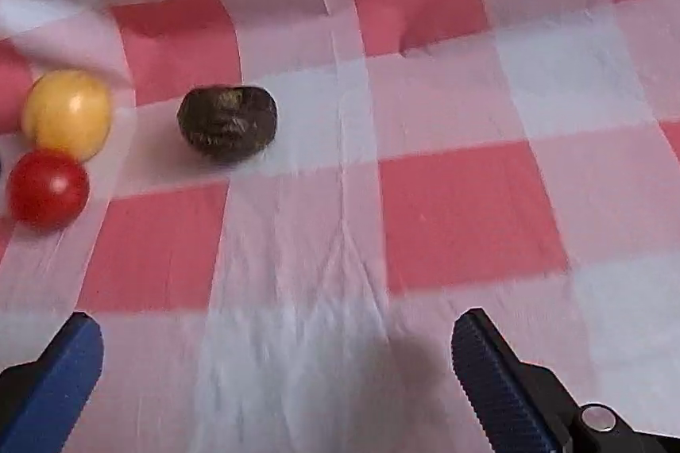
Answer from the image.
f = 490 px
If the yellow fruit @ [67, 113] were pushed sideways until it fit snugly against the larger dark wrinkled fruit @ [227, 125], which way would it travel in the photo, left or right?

right

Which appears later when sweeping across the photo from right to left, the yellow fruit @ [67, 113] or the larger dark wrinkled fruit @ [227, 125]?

the yellow fruit

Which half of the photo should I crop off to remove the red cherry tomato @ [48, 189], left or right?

left

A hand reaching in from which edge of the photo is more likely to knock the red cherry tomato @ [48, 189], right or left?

left

